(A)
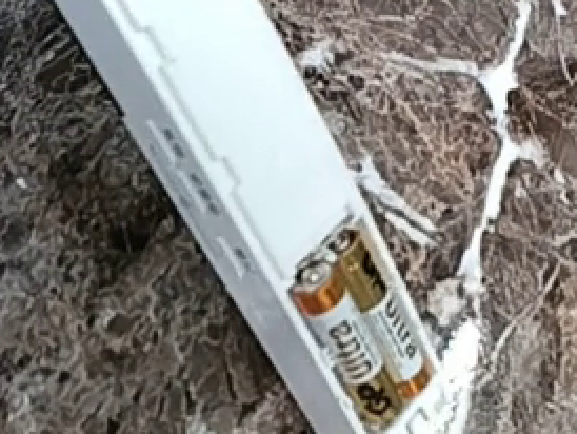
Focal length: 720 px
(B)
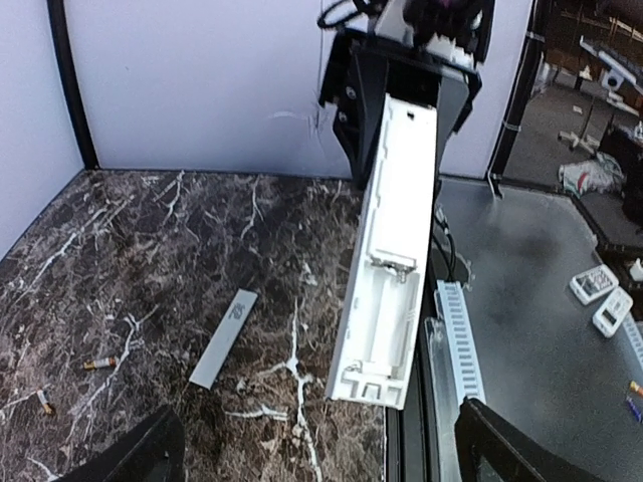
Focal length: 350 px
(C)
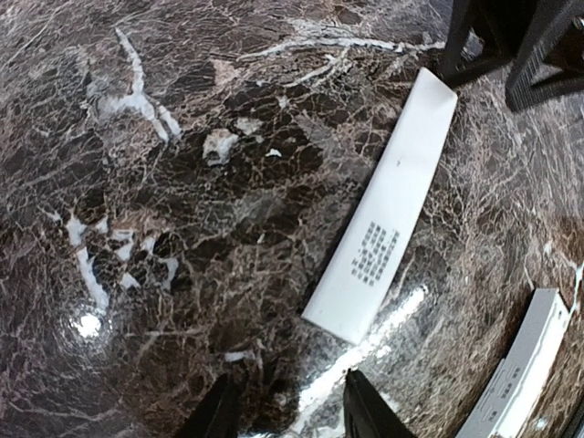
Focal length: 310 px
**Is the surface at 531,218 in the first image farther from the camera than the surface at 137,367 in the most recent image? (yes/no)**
yes

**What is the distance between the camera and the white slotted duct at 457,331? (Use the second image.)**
43.1 centimeters

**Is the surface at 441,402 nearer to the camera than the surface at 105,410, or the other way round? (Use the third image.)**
the surface at 105,410

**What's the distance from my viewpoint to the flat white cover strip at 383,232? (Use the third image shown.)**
13.2 centimeters

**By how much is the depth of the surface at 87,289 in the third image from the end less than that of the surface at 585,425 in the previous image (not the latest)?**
13.3 centimeters

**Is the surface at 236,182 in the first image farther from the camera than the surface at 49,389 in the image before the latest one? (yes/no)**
no

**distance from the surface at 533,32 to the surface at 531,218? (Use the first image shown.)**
7.8 centimeters

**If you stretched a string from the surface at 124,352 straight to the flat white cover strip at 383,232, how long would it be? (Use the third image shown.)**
11.7 centimeters

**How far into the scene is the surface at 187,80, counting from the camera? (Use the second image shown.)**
65.0 centimeters

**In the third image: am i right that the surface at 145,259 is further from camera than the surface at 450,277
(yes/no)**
no

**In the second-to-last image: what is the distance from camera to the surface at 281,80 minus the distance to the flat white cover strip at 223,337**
22.9 centimeters

